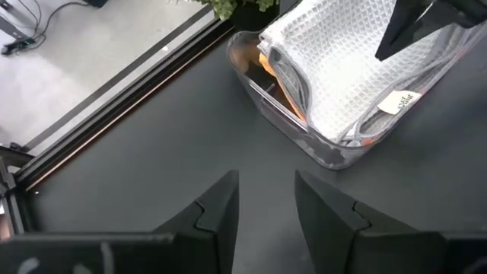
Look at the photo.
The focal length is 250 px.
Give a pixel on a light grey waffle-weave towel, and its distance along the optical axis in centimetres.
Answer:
x=342, y=69, 27.8 cm
